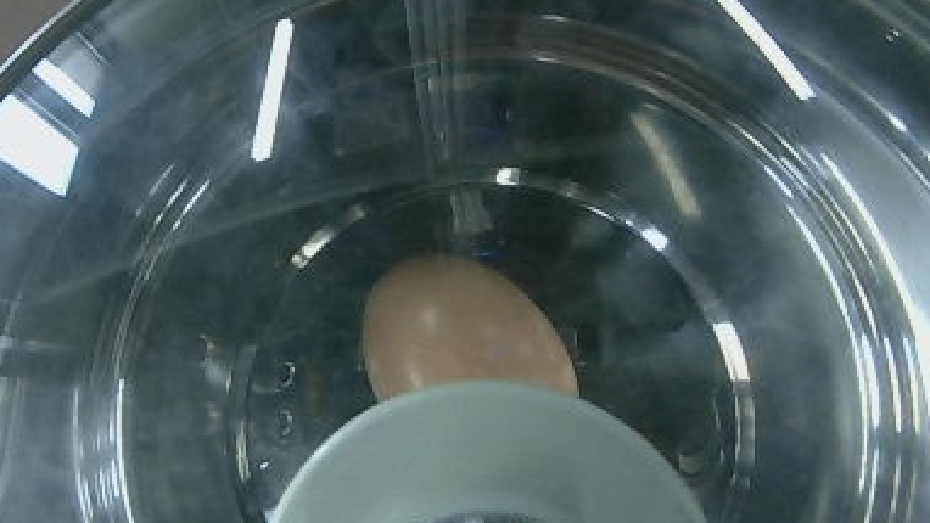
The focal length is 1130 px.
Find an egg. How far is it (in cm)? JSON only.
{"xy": [449, 322], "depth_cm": 25.4}
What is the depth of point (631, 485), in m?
0.158
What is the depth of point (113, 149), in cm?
23.0
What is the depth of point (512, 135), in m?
0.275
